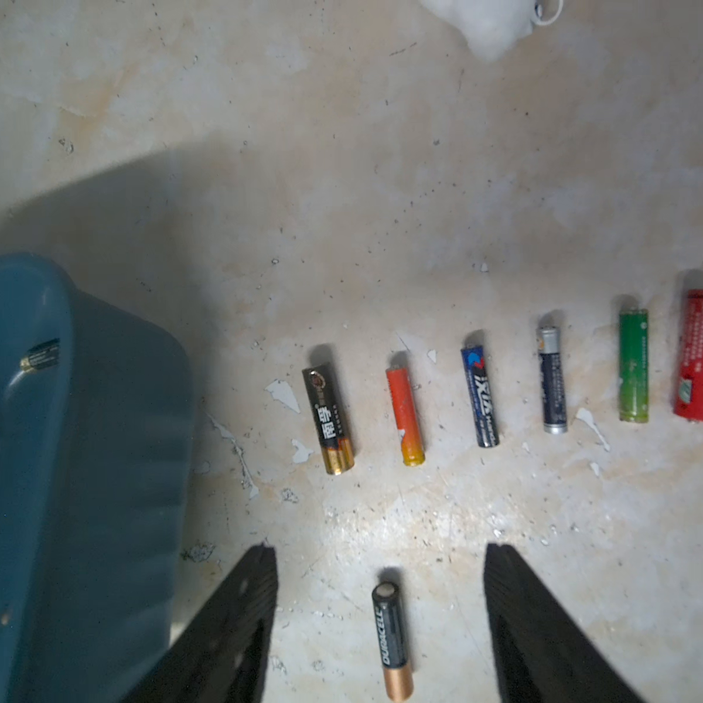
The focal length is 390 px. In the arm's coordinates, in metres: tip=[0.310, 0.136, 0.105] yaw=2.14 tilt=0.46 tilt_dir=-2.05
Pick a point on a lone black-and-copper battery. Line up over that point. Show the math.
Lone black-and-copper battery: pixel (392, 640)
Spot straight below the gripper: (419, 451)
Error right in the picture ~ -0.011 m
Error up in the picture ~ -0.086 m
Picture right, in the arm's axes = (cos(yaw), sin(yaw)) = (cos(2.14), sin(2.14)) = (-0.539, 0.842)
Picture up, in the arm's axes = (-sin(yaw), cos(yaw)) = (-0.842, -0.539)
Move = error right * picture right + error up * picture up = -0.011 * (-0.539, 0.842) + (-0.086) * (-0.842, -0.539) = (0.078, 0.037) m
New position = tip + move = (0.310, 0.136) + (0.078, 0.037) = (0.388, 0.173) m
Distance to move = sqrt(0.078**2 + 0.037**2) = 0.086 m
Lined up to begin with (within 0.02 m)? 0.086 >= 0.02, so no
